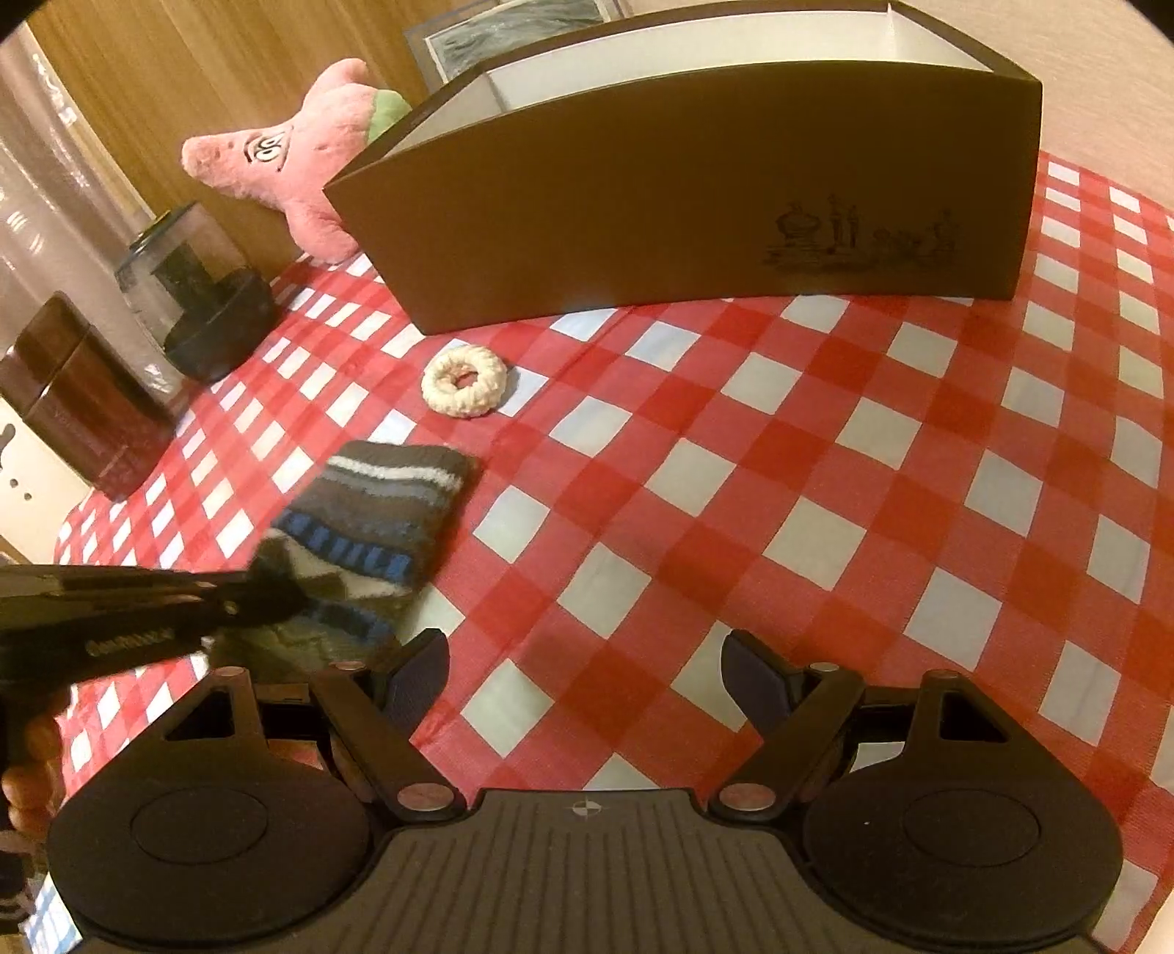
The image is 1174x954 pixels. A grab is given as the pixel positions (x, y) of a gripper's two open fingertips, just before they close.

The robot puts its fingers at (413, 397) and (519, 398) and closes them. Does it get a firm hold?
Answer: Yes

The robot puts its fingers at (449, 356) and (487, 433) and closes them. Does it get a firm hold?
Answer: No

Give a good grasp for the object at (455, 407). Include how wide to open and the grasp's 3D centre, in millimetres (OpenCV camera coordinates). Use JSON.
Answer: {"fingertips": [[415, 385], [533, 380]], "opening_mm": 76, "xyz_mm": [-59, -64, 273]}

